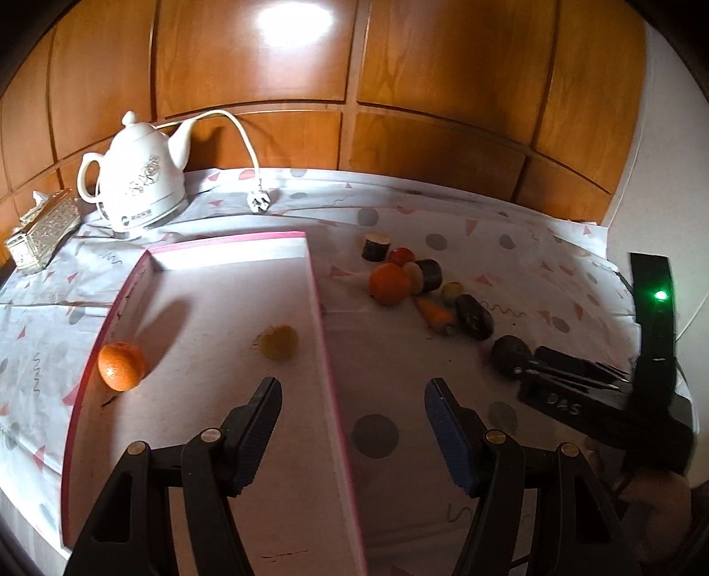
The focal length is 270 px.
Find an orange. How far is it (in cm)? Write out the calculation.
Position in the image: (390, 285)
Edge pixels: (374, 269), (404, 299)
Apparent span = √((404 - 374)² + (299 - 269)²) = 42 px
Real span ≈ 3.8 cm
Depth = focal length × real span / apparent span = 270 × 3.8 / 42 = 24.4 cm
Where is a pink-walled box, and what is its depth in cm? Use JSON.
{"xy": [198, 302], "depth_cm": 22.5}
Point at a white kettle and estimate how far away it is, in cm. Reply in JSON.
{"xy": [138, 195], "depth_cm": 27.9}
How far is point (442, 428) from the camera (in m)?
0.089
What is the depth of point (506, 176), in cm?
46.8
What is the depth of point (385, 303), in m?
0.249
